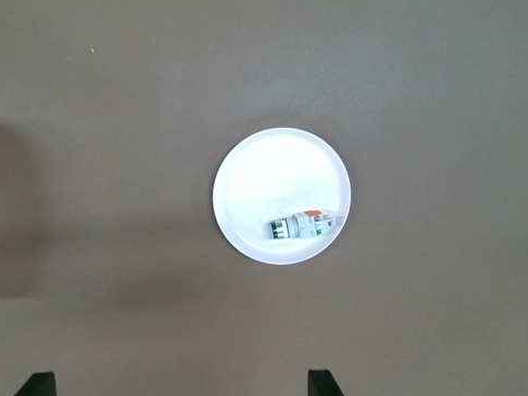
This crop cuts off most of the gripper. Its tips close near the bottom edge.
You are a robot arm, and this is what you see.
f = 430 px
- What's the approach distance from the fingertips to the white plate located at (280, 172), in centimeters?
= 42.9
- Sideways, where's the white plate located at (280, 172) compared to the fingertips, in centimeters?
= right 10.9
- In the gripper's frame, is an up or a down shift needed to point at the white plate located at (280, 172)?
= up
